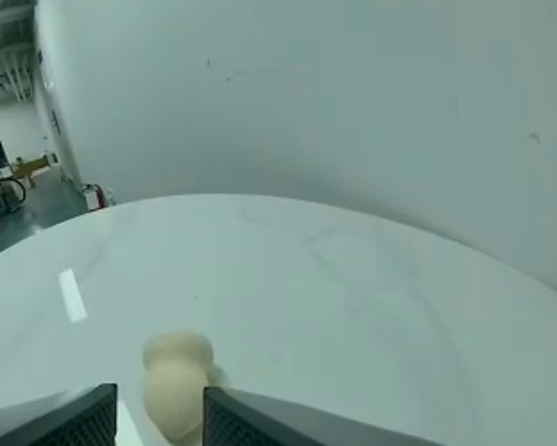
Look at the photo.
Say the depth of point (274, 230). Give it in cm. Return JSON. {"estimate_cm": 32}
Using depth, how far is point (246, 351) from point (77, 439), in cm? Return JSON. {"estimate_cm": 12}
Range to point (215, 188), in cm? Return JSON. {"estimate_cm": 62}
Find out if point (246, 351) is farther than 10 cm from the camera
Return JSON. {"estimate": true}
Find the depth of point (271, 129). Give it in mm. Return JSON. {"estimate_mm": 452}
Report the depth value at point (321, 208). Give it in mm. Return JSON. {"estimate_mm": 381}
